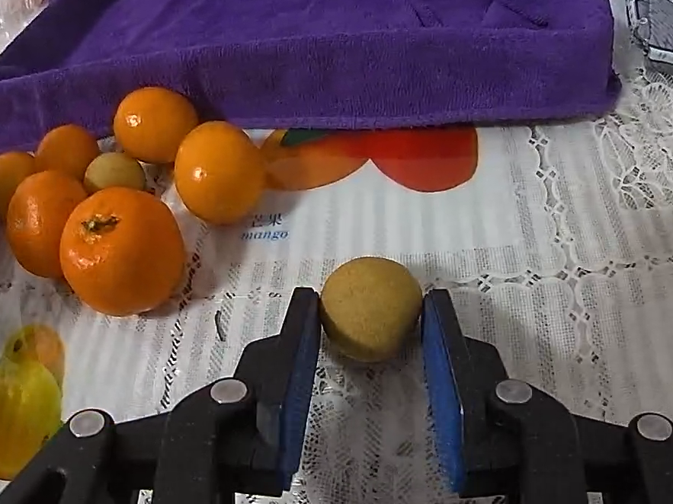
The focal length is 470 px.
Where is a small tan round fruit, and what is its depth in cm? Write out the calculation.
Pixel: (371, 296)
Edges: (340, 350), (395, 262)
Apparent size = √((395 - 340)² + (350 - 262)²) = 104 px
True size ≈ 2.6 cm
Depth = focal length × true size / apparent size = 470 × 2.6 / 104 = 11.8 cm
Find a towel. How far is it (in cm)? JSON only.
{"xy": [418, 4], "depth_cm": 22.3}
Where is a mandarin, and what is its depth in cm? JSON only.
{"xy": [122, 244], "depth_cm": 12.1}
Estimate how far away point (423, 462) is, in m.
0.10
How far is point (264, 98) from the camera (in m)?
0.18
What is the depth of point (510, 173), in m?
0.16
